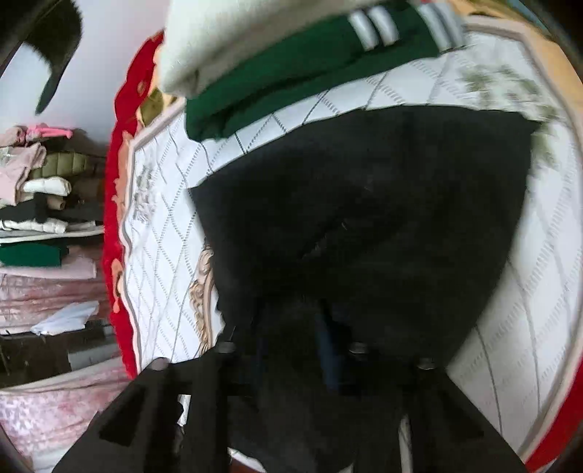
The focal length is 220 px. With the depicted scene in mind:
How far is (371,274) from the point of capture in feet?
0.646

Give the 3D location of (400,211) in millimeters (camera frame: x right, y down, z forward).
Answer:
(102, -32, 183)

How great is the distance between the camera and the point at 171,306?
0.380 metres

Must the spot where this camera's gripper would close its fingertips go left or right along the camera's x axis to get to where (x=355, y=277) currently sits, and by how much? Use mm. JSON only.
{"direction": "right", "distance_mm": 61}

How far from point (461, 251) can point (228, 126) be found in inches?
12.28

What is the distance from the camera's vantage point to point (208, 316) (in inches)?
12.68

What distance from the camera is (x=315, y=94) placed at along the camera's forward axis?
0.215 metres

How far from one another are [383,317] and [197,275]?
273 millimetres

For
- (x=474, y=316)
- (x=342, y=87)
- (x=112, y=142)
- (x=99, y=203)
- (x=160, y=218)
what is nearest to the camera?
(x=474, y=316)

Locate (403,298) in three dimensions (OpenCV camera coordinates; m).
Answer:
(0.105, 0.048, 0.182)

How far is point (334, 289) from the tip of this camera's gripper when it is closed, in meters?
0.089

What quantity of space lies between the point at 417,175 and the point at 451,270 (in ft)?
0.301

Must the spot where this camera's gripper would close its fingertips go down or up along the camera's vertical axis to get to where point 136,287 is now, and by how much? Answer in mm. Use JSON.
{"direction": "down", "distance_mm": 68}

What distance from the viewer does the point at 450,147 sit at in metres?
0.153

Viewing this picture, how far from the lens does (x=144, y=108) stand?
1.536ft

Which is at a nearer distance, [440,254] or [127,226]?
[440,254]

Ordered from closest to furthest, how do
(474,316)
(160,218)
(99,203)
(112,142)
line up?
(474,316), (160,218), (112,142), (99,203)

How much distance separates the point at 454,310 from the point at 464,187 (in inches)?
4.45

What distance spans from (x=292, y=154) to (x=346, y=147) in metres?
0.054

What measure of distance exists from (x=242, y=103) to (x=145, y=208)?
34.3cm

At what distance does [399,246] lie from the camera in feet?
0.610

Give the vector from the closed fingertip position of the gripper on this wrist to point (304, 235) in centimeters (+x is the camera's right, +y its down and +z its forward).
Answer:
(1.4, -4.7, 8.9)

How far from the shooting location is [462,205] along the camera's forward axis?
0.154 m

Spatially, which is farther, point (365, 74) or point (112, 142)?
point (112, 142)

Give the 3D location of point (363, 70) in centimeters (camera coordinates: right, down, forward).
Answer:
(8.0, -18.8, 17.2)

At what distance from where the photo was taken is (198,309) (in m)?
0.335
